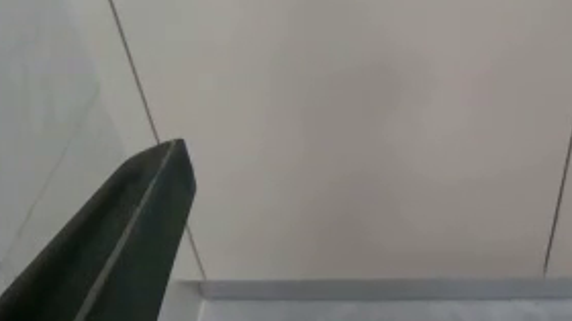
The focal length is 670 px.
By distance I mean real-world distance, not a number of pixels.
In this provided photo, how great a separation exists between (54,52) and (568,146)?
0.431 meters

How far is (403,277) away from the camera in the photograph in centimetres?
70.5

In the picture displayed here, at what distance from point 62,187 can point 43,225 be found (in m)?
0.035

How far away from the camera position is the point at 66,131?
541 mm

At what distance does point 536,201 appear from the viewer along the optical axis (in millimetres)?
618

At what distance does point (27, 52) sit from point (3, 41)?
2.6 centimetres

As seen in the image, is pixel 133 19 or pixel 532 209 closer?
pixel 133 19

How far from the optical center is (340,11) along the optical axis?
511 millimetres

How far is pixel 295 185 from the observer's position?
0.632 meters

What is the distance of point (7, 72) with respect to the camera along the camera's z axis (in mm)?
475

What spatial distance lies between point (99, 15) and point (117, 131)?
11.4 cm

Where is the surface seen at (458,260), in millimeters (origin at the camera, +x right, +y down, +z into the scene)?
(183, 106, 681)

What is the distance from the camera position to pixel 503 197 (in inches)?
24.31

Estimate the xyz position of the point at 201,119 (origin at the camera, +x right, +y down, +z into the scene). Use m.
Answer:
(-0.070, -0.035, 0.592)

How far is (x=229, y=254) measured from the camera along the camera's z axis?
0.702 metres

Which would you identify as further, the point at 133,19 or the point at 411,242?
the point at 411,242

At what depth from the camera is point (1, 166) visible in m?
0.473

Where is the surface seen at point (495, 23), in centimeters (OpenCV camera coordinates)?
(16.3, -10.7, 50.1)

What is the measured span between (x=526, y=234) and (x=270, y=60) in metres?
0.316

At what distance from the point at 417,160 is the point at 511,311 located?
0.298m
